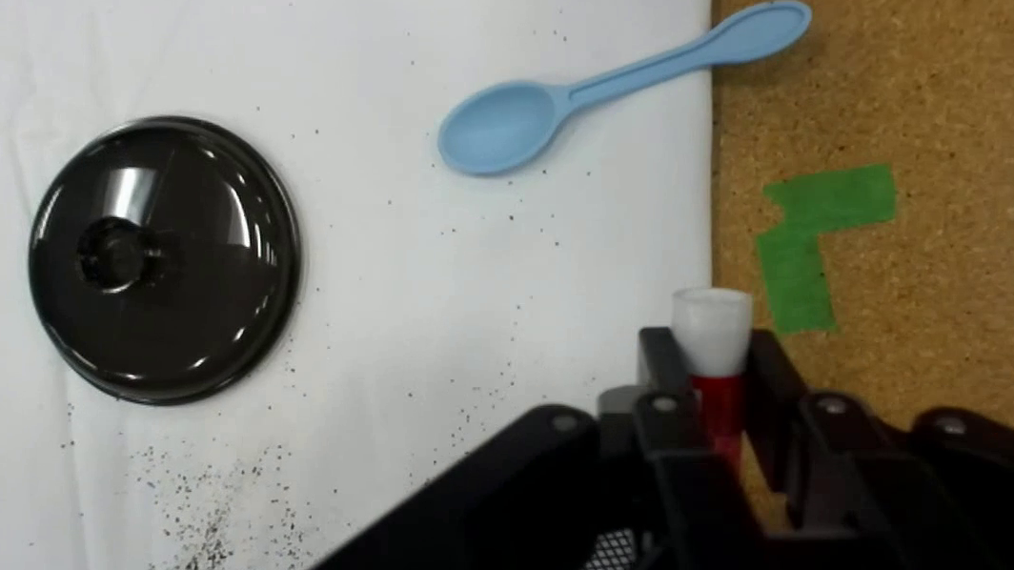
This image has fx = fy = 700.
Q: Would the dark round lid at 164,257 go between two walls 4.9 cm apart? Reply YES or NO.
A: NO.
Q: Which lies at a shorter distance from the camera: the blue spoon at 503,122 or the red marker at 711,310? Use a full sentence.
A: Of the blue spoon at 503,122 and the red marker at 711,310, the shallower in depth is the red marker.
